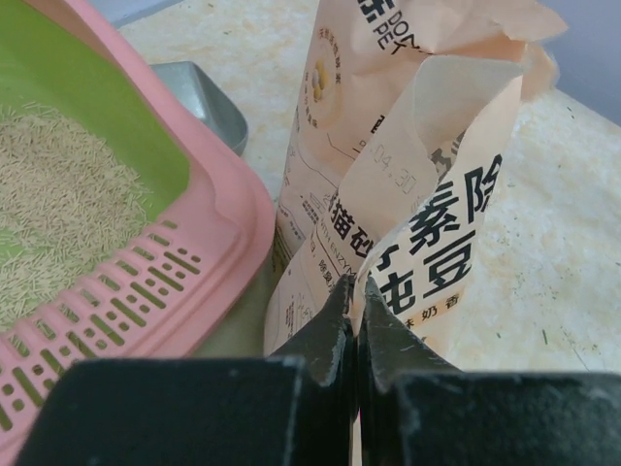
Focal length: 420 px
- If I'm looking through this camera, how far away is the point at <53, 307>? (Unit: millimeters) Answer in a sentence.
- I'd say 235 mm.
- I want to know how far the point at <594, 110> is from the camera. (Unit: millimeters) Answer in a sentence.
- Its depth is about 669 mm.
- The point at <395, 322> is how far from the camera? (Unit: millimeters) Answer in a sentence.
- It's about 100 mm away.
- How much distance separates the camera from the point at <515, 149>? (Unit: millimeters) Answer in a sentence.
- The depth is 517 mm.
